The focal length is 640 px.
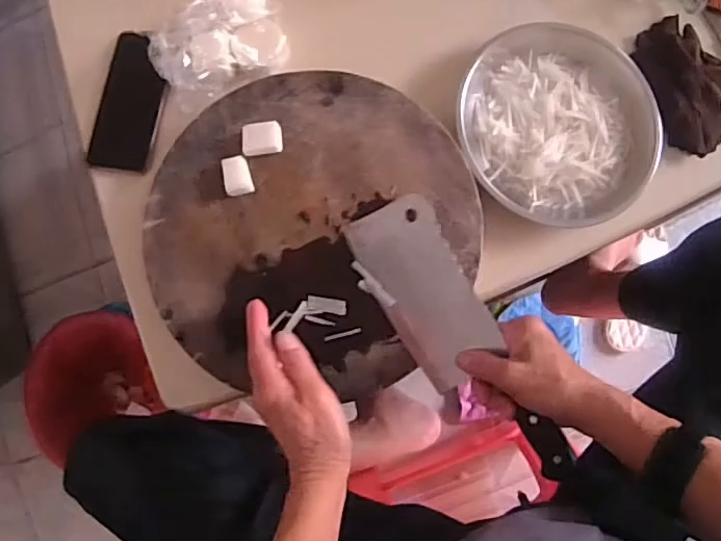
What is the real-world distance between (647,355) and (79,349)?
94.0 centimetres

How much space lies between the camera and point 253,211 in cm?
58.6

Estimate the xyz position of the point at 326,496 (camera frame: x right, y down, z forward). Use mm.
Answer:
(-22, 169, 459)

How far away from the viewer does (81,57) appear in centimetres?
66.0

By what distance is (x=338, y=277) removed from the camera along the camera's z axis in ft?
1.879

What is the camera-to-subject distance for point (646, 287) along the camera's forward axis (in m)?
0.675

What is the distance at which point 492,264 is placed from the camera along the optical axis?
0.572 metres

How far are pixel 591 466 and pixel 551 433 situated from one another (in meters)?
0.047

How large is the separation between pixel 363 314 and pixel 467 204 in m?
0.136

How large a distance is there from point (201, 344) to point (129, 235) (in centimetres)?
13.5

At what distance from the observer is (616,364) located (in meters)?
1.049

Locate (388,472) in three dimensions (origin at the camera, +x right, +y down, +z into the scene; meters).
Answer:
(0.048, 0.310, 0.951)

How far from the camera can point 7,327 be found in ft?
3.203

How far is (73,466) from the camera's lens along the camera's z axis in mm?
591

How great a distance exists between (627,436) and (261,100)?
444 mm

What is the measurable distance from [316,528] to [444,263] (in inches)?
9.33

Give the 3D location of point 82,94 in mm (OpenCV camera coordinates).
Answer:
(-311, -198, 654)

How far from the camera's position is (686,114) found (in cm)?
58.2
